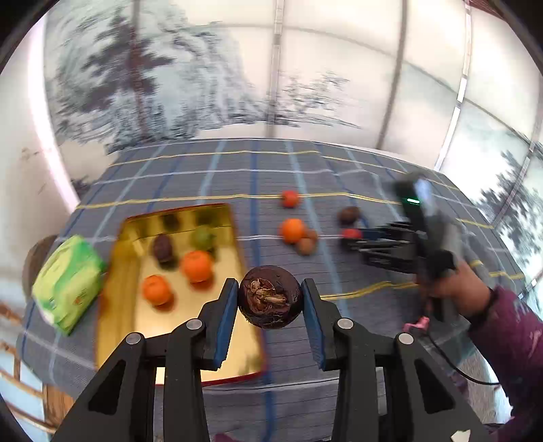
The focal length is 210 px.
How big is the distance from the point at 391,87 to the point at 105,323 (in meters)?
1.08

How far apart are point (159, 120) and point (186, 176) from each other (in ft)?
1.30

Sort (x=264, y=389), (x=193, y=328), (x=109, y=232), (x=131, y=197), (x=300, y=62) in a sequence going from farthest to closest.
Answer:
1. (x=300, y=62)
2. (x=131, y=197)
3. (x=109, y=232)
4. (x=264, y=389)
5. (x=193, y=328)

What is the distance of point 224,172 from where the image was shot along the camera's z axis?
0.47 m

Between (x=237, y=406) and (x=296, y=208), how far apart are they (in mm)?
332

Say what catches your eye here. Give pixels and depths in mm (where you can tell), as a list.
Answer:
- green tissue pack (70,284)
- green fruit (203,237): 281 mm
- gold-lined tin (224,221): 325 mm
- dark purple round fruit (270,296): 104 mm

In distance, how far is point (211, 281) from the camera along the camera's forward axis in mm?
268

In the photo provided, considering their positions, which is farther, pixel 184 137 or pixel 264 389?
pixel 184 137

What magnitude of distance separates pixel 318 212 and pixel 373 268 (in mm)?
148

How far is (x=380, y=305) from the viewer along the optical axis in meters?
0.25

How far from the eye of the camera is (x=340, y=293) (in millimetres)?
267

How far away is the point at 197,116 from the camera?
0.65m

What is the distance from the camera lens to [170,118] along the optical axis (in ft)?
2.06

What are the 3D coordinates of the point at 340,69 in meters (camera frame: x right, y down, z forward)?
(0.264, -0.603, 0.574)

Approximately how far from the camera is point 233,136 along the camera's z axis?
74.2 centimetres

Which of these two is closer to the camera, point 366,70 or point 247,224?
point 247,224

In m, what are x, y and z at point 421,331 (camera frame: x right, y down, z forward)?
(0.208, 0.138, 0.207)

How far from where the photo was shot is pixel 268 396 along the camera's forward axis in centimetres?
16.6
